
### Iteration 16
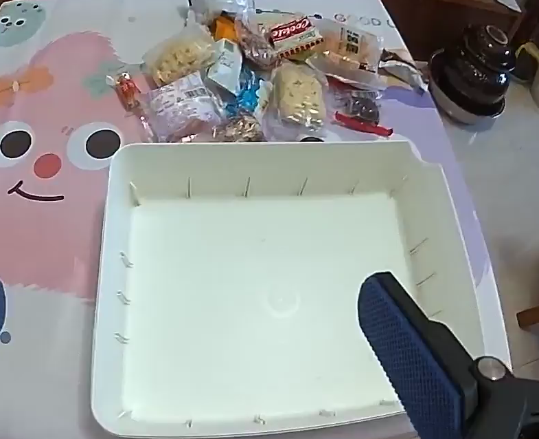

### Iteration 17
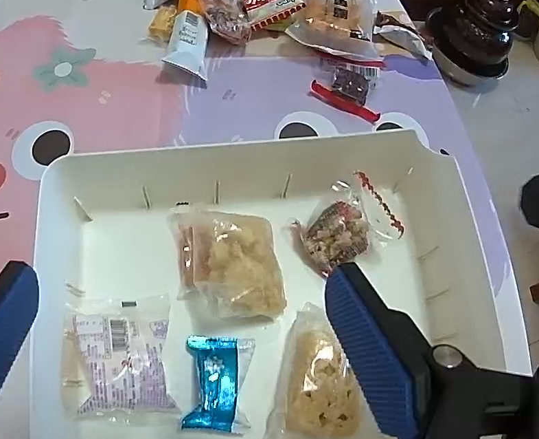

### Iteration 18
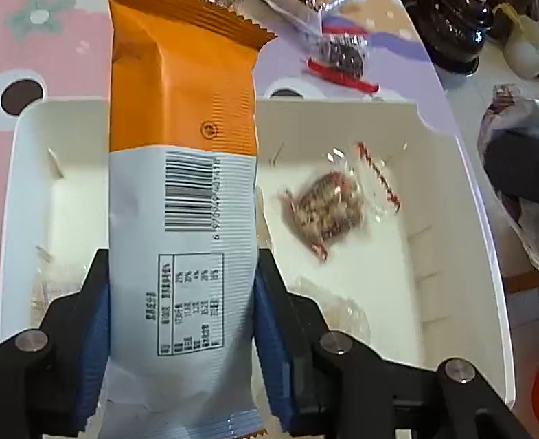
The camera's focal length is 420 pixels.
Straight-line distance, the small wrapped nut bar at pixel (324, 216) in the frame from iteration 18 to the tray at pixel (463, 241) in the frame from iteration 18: 4 inches.

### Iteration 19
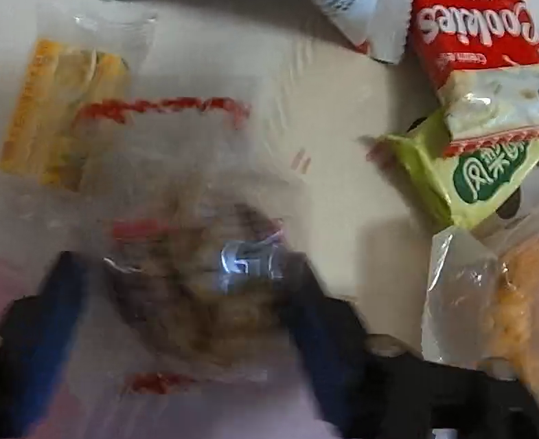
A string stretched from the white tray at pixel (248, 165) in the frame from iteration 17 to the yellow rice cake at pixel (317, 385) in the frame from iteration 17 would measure 7 inches.
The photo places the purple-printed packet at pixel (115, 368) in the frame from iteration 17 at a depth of 11 inches.
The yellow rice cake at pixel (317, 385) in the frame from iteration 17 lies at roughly 12 inches from the camera.
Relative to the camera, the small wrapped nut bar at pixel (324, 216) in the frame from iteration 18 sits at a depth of 13 inches.
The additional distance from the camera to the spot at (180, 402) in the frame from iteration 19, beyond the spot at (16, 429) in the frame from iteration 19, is 2 inches.
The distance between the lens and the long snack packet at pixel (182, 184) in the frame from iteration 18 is 4 inches.
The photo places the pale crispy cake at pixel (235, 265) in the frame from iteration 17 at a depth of 13 inches.
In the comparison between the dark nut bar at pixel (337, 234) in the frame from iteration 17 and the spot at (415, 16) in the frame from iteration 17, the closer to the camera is the dark nut bar at pixel (337, 234) in the frame from iteration 17.
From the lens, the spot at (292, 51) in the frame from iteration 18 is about 16 inches away.
